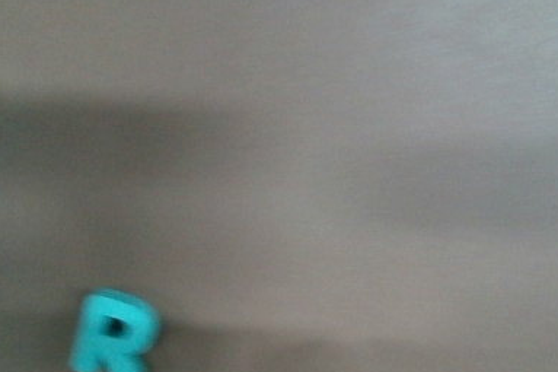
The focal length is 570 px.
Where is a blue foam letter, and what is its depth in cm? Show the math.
Location: (118, 327)
Edge pixels: (78, 328), (151, 346)
Apparent span = √((151 - 78)² + (346 - 328)²) = 75 px
Real span ≈ 2.8 cm
Distance = focal length · real span / apparent span = 570 · 2.8 / 75 = 21.3 cm
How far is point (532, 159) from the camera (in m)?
0.197
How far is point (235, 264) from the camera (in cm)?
20.8
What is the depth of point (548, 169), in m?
0.198
